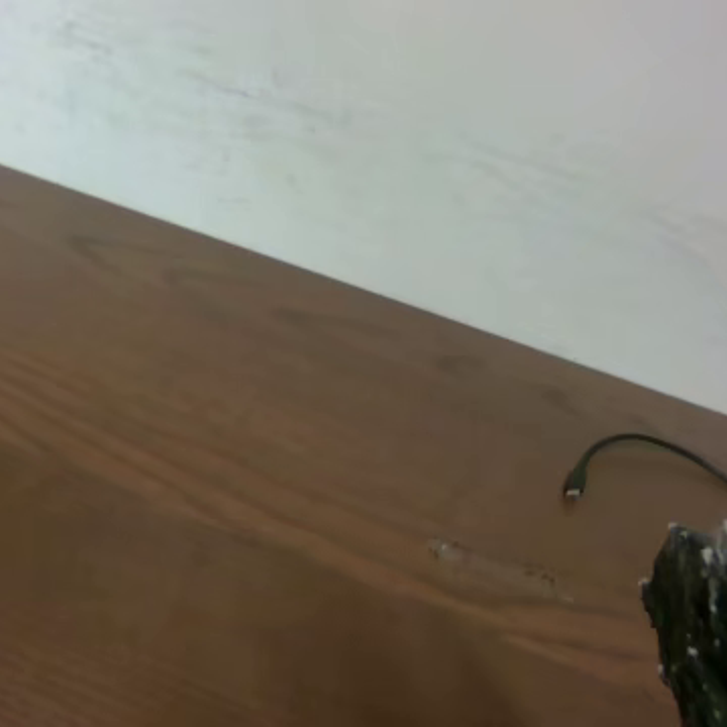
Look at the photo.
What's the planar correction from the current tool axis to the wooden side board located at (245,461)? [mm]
left by 39, then down by 141
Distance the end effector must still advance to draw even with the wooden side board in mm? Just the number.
251
